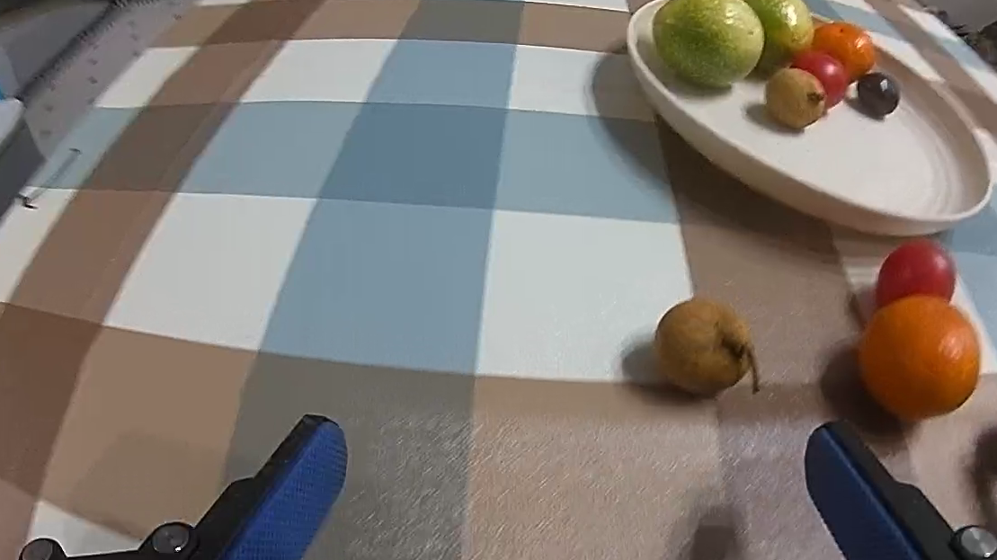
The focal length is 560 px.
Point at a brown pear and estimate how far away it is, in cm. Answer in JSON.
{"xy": [701, 345], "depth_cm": 15.6}
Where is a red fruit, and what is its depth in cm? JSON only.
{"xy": [915, 273], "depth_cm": 18.3}
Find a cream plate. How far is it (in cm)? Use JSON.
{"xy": [906, 183], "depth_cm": 26.6}
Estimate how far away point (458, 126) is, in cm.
25.1
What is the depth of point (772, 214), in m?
0.237
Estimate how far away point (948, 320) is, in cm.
15.3
